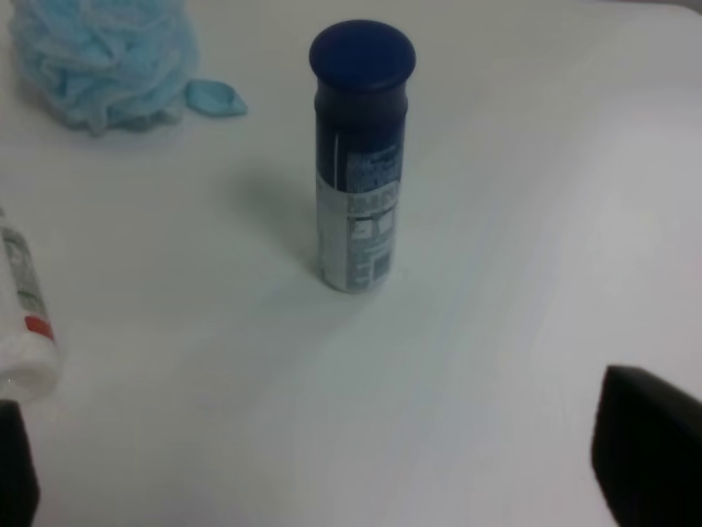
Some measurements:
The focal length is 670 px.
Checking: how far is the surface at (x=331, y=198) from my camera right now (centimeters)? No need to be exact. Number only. 36
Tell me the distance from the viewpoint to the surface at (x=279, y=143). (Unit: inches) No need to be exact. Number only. 20
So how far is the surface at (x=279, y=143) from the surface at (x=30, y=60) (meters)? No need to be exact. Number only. 0.18
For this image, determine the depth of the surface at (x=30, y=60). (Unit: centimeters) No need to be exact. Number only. 46
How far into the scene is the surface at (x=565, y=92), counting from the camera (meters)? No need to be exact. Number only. 0.55
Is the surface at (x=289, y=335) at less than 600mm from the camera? Yep.
